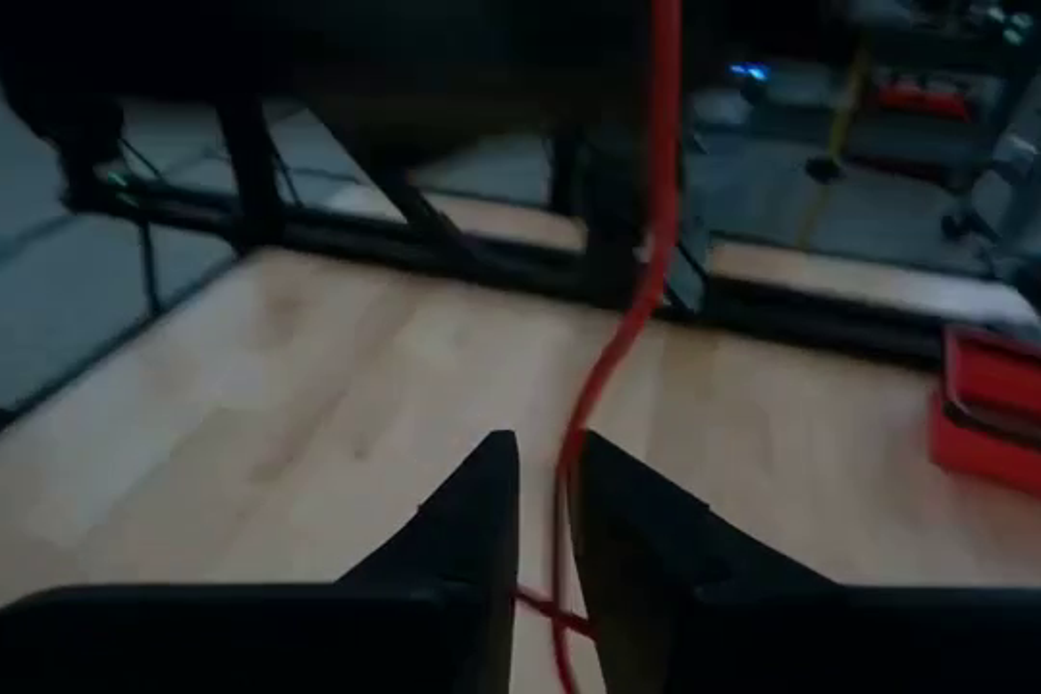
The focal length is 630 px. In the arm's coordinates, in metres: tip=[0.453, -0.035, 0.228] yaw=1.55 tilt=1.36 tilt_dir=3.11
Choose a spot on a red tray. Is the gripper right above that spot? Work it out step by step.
Red tray: at (1011, 432)
Spot straight below the gripper: below the picture
Offset right in the picture ≈ 0.319 m
Offset up in the picture ≈ 0.209 m
Picture right, in the arm's axes = (cos(yaw), sin(yaw)) = (cos(1.55), sin(1.55)) = (0.021, 1.000)
Picture up, in the arm's axes = (-sin(yaw), cos(yaw)) = (-1.000, 0.021)
Move = offset right · picture right + offset up · picture up = 0.319 · (0.021, 1.000) + 0.209 · (-1.000, 0.021) = (-0.202, 0.323) m
Target = tip + move = (0.453, -0.035) + (-0.202, 0.323) = (0.251, 0.288) m
Distance to move = √((-0.202)² + 0.323²) = 0.381 m
Lined up (within 0.02 m)? 0.381 ≥ 0.02, so no
